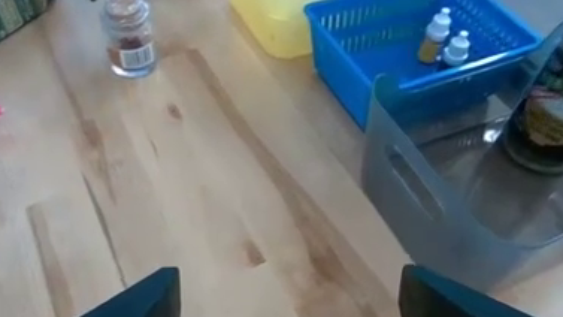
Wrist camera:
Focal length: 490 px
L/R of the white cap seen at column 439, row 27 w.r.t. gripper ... right
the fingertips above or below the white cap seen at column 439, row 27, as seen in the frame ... below
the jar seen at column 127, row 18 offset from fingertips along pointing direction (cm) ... 31
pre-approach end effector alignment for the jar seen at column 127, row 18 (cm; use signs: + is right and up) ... -11, 6
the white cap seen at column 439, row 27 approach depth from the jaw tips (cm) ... 33
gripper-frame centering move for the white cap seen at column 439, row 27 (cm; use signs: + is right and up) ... 14, 6
